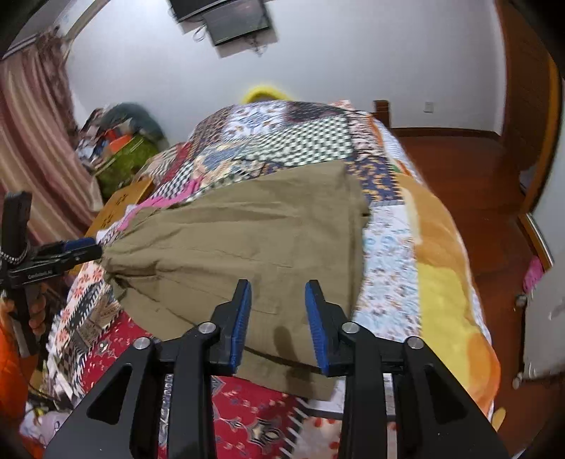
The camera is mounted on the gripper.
How far away from the viewer does the surface at (247, 172) sit?
[A] 20.0 cm
[B] 93.2 cm
[C] 43.1 cm
C

Which object lies further away from the lens, the surface at (267, 210) or the surface at (416, 275)?
[A] the surface at (416, 275)
[B] the surface at (267, 210)
B

Checking: how far is the surface at (431, 300) from my camera right now?
[A] 18.6 cm
[B] 11.9 cm
A

Find the real distance, not the image one, between the surface at (179, 359) and the surface at (431, 300).
[A] 51.0 cm
[B] 11.3 cm
[C] 24.0 cm
C

How far back from the lens is the surface at (143, 142)?
[A] 143.0 cm
[B] 84.4 cm
A

In this image, which is closer: the surface at (179, 359) or the surface at (439, 133)?
[A] the surface at (179, 359)
[B] the surface at (439, 133)
A

